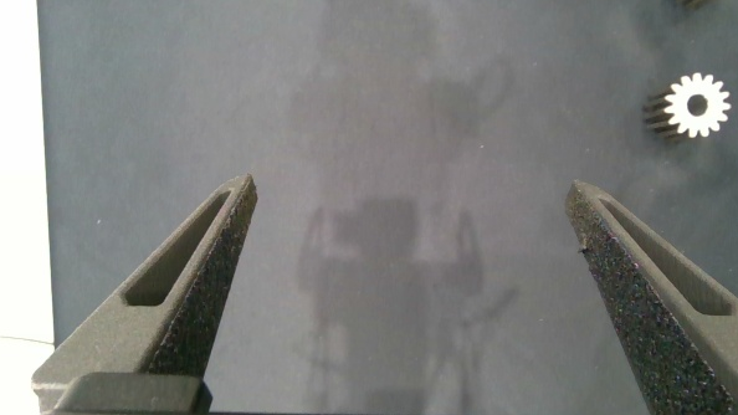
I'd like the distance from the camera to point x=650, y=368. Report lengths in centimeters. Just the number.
8.5

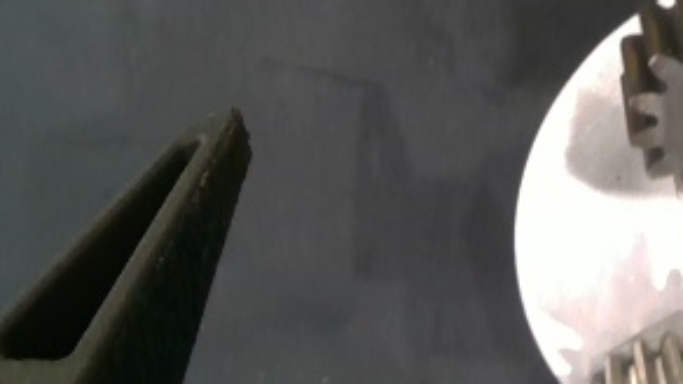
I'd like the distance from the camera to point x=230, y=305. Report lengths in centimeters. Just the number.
22.4

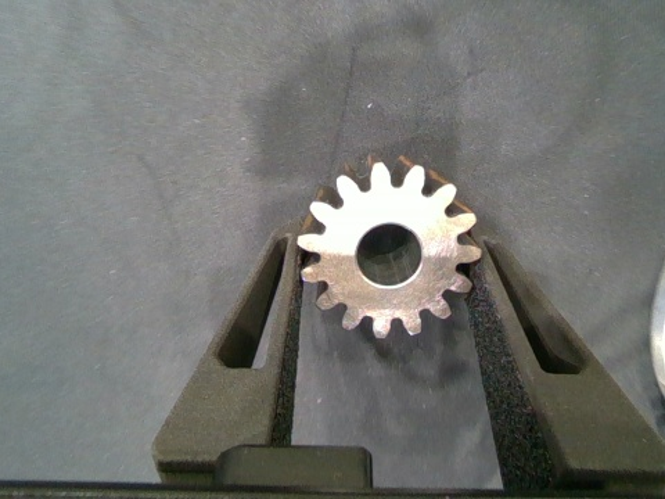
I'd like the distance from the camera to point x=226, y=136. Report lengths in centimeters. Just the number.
13.2

